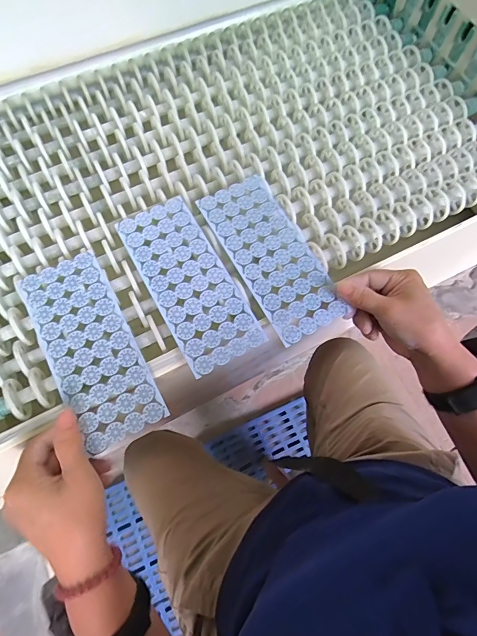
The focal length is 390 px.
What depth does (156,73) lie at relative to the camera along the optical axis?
0.517 m

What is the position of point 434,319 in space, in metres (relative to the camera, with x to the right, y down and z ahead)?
(0.182, 0.001, 0.359)

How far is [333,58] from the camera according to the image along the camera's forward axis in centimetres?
53.4

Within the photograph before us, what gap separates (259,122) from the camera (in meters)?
0.492

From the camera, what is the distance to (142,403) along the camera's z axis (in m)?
0.350

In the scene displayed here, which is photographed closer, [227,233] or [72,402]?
[72,402]

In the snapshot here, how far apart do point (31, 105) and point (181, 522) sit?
578 mm

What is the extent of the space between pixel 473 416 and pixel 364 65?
47.5 cm

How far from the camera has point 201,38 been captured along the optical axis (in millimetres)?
537

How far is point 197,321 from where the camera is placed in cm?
37.7

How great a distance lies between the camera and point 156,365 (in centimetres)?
37.5

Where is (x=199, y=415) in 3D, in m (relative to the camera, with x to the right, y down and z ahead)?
(-0.124, 0.315, 1.241)

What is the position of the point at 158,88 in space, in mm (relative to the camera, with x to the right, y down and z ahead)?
(-105, -301, 506)

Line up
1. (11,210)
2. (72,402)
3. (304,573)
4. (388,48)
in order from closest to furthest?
(304,573)
(72,402)
(11,210)
(388,48)

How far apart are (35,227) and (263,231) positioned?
0.835 ft

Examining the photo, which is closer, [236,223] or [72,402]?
[72,402]

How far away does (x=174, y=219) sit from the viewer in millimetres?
417

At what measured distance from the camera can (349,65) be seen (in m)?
0.531

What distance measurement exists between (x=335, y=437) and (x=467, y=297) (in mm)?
1140

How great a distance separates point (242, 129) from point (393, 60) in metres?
0.244

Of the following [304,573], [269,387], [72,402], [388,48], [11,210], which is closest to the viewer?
[304,573]

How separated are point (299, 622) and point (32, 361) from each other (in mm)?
314
